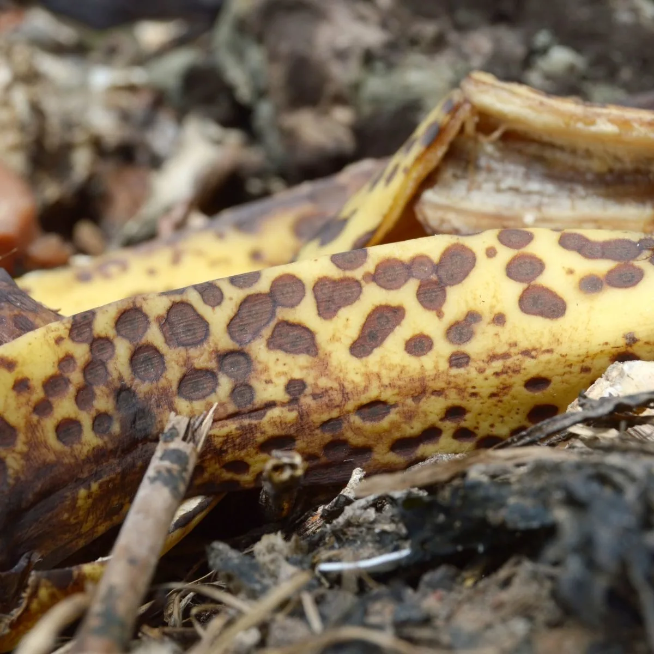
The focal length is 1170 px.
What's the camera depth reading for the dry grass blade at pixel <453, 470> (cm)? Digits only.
14.7
